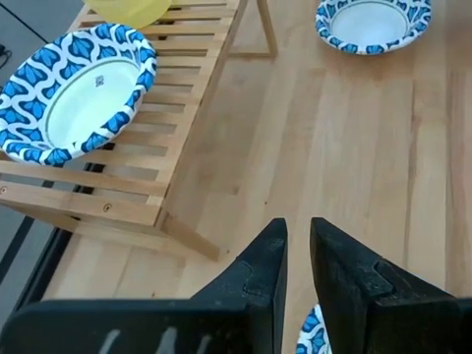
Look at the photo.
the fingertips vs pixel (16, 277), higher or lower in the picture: higher
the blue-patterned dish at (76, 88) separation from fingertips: 15.8 inches
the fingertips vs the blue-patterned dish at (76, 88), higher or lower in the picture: lower
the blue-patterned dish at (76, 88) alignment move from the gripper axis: left 10.0 inches / up 1.1 inches
